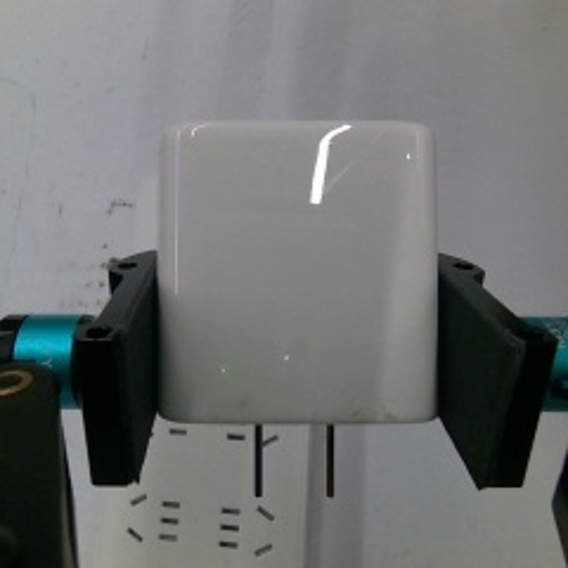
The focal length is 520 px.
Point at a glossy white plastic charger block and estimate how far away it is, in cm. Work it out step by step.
Pixel: (297, 266)
Edge pixels: (298, 124), (298, 422)
Apparent size = 422 - 124 = 298 px
Actual size ≈ 4.6 cm
Distance from the camera = focal length × actual size / apparent size = 520 × 4.6 / 298 = 8.0 cm
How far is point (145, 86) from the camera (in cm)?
29.5
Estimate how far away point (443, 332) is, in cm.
8.0
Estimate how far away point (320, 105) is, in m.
0.28
